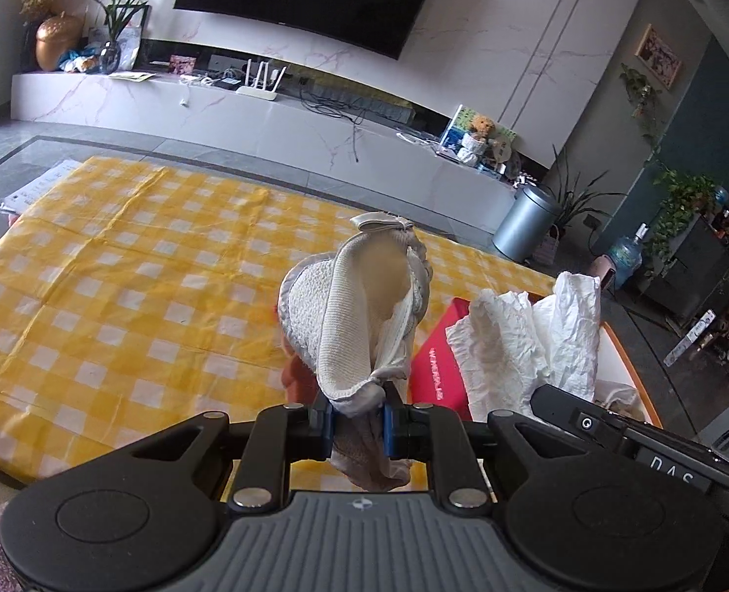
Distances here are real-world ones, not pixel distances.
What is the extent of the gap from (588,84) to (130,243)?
2.434 meters

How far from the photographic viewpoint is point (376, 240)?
158 mm

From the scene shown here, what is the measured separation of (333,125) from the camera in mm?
1643

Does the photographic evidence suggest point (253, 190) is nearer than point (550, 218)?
Yes

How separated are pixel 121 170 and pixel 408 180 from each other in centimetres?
151.8

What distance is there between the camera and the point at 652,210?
2.178 metres

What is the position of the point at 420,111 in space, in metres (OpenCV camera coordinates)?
(0.314, -1.044, 1.872)

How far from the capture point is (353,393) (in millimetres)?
115

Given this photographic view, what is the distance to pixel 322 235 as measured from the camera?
60.4cm

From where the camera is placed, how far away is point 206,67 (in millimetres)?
1595

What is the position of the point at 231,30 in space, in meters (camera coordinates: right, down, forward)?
(-0.692, -1.400, 1.462)

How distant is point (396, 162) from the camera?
1.788m

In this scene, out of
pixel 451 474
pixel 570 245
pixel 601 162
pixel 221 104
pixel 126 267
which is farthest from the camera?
pixel 570 245

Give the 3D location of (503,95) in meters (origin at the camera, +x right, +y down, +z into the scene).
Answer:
(0.792, -1.149, 1.758)

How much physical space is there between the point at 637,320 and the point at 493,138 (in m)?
1.680

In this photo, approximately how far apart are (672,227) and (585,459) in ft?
10.367

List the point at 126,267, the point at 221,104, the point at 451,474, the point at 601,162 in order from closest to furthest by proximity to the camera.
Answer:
the point at 451,474 < the point at 126,267 < the point at 221,104 < the point at 601,162

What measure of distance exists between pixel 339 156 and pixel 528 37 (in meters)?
1.296

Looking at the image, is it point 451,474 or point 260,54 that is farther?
point 260,54

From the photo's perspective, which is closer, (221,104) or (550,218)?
(221,104)

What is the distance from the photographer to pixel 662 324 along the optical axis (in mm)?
2425

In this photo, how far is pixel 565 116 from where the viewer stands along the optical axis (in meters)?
1.820

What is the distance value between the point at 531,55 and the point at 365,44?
3.101 ft
